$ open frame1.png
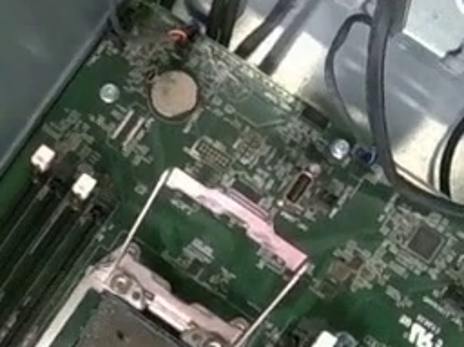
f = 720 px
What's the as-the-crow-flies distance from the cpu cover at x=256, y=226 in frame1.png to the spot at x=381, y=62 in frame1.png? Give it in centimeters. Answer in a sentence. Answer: The distance of the cpu cover at x=256, y=226 in frame1.png from the spot at x=381, y=62 in frame1.png is about 8.6 centimeters.
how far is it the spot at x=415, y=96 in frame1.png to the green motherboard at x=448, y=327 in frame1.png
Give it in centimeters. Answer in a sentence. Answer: Measured point to point, the spot at x=415, y=96 in frame1.png and the green motherboard at x=448, y=327 in frame1.png are 10.3 centimeters apart.
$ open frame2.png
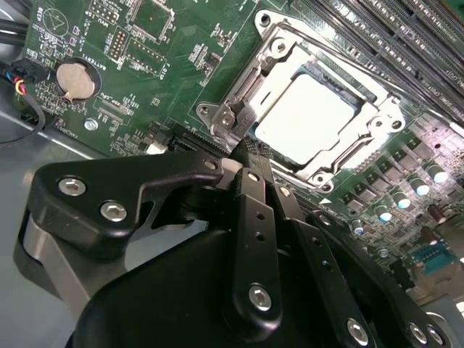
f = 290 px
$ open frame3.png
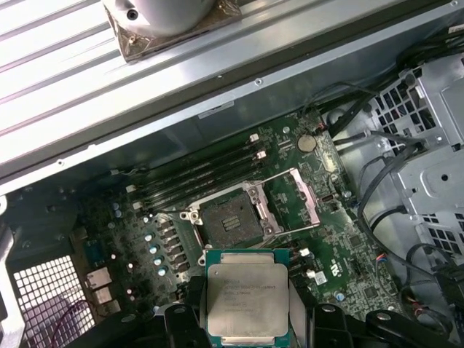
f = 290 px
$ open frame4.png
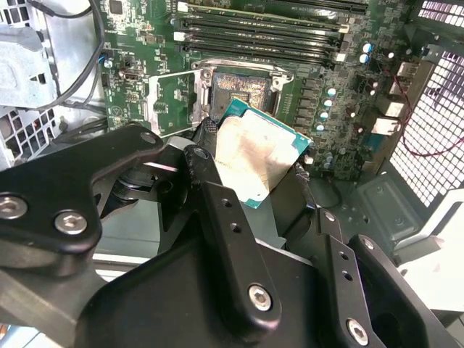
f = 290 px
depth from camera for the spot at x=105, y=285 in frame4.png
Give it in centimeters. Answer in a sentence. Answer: The distance from the camera to the spot at x=105, y=285 in frame4.png is 6.3 centimeters.
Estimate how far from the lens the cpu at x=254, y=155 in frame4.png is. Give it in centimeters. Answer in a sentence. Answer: From where the picture was taken, the cpu at x=254, y=155 in frame4.png is about 14.0 centimeters away.
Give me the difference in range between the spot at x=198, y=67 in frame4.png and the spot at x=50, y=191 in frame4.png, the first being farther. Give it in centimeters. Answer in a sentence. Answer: From the viewpoint, the spot at x=198, y=67 in frame4.png is farther than the spot at x=50, y=191 in frame4.png by approximately 21.7 centimeters.
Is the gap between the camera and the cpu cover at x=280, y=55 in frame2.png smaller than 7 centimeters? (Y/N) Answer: N
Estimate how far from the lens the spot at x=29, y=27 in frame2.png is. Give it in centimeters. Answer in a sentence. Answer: The camera sees the spot at x=29, y=27 in frame2.png at a depth of 14.3 centimeters.
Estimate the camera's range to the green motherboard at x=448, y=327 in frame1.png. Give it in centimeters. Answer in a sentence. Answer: The camera's distance to the green motherboard at x=448, y=327 in frame1.png comes out to 30.6 centimeters.
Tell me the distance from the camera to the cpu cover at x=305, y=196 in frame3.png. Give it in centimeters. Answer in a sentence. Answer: Seen from the camera, the cpu cover at x=305, y=196 in frame3.png lies at a depth of 32.3 centimeters.
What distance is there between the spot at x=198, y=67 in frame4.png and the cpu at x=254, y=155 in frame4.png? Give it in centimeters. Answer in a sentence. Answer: From the spot at x=198, y=67 in frame4.png to the cpu at x=254, y=155 in frame4.png it is 17.8 centimeters.
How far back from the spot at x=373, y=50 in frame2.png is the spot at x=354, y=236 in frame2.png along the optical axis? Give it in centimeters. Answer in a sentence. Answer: The range offset of the spot at x=354, y=236 in frame2.png beyond the spot at x=373, y=50 in frame2.png is 7.6 centimeters.
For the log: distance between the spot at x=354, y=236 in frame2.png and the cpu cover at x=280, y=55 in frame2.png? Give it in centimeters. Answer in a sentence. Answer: The spot at x=354, y=236 in frame2.png and the cpu cover at x=280, y=55 in frame2.png sit about 14.7 centimeters from each other.
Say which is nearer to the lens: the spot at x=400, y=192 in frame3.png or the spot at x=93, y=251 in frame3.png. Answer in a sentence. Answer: Checking the spot at x=400, y=192 in frame3.png against the spot at x=93, y=251 in frame3.png, the one with less depth is the spot at x=400, y=192 in frame3.png.
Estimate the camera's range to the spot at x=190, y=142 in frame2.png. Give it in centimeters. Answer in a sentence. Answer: The camera is separated from the spot at x=190, y=142 in frame2.png by 17.0 centimeters.
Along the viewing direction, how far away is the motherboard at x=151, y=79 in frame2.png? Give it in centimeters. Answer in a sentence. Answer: The picture puts the motherboard at x=151, y=79 in frame2.png at a depth of 15.5 centimeters.
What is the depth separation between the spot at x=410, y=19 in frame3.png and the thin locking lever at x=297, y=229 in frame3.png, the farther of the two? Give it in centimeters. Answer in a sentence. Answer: Along the optical axis, the thin locking lever at x=297, y=229 in frame3.png lies beyond the spot at x=410, y=19 in frame3.png by 13.9 centimeters.
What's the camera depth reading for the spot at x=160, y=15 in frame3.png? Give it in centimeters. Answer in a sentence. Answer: Relative to the camera, the spot at x=160, y=15 in frame3.png sits at a depth of 32.5 centimeters.
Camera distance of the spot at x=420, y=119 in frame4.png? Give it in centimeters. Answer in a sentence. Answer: The distance between the lens and the spot at x=420, y=119 in frame4.png is 25.9 centimeters.
